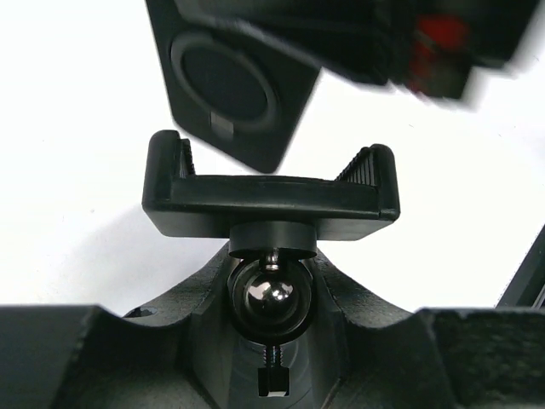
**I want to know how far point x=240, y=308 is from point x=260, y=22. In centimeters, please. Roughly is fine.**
Approx. 8 centimeters.

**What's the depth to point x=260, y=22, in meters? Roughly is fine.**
Approx. 0.10 meters.

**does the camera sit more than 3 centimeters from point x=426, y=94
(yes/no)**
Yes.

